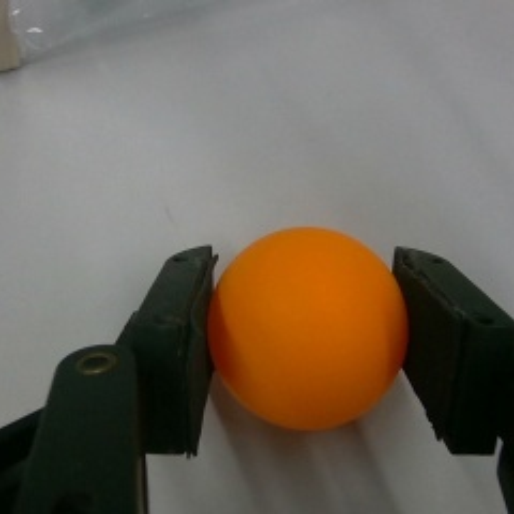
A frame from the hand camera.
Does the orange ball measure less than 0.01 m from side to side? Nope.
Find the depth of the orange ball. Approx. 0.067 m.
